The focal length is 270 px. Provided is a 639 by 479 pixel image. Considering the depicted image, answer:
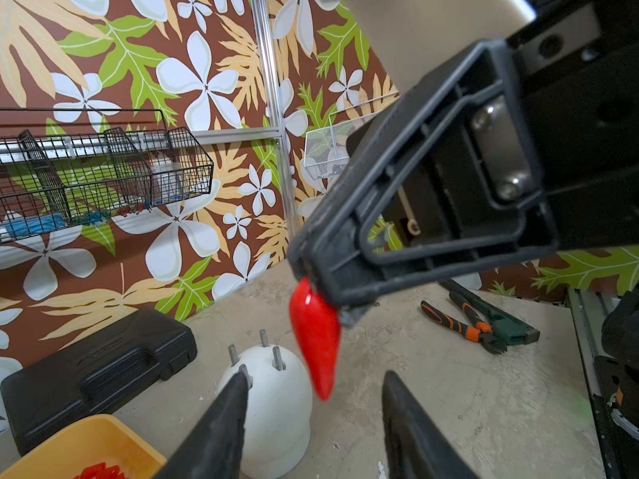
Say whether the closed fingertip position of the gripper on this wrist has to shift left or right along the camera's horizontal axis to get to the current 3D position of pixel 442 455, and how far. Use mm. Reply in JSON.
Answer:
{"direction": "right", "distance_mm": 29}

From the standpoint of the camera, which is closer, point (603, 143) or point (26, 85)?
point (603, 143)

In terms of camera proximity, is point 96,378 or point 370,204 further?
point 96,378

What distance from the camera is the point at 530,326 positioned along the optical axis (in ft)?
1.482

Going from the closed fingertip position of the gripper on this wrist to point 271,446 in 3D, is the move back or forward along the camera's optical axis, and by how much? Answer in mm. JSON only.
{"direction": "forward", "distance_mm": 186}

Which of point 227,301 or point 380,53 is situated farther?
point 227,301

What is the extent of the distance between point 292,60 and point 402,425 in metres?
0.877

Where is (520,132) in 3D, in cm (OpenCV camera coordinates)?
(5.8, -2.9, 7.8)

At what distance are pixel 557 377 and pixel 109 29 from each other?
0.931 metres

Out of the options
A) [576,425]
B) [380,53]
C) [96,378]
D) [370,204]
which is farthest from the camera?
[96,378]

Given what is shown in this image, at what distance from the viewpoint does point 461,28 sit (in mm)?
92

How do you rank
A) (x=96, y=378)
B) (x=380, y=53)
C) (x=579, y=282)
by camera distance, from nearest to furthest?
(x=380, y=53)
(x=96, y=378)
(x=579, y=282)

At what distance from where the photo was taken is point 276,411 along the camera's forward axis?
284 mm

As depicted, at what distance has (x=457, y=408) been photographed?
1.187 feet

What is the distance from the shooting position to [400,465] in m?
0.079

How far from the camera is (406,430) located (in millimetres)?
72

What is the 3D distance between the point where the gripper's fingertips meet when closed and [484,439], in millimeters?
348

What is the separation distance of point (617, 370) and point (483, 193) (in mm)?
492

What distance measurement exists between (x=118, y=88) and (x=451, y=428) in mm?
769

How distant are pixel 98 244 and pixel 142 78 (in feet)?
1.083

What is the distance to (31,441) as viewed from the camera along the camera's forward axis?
0.330m

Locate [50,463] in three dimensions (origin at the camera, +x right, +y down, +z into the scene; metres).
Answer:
(-0.311, 0.242, 0.310)

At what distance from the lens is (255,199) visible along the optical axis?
83.1 cm

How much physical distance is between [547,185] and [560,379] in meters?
0.451

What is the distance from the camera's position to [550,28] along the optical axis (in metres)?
0.078

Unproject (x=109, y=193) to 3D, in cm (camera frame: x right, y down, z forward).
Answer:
(-40.3, -8.3, 50.9)

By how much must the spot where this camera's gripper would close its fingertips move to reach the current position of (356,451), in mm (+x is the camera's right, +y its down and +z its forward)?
(46, 191, 232)
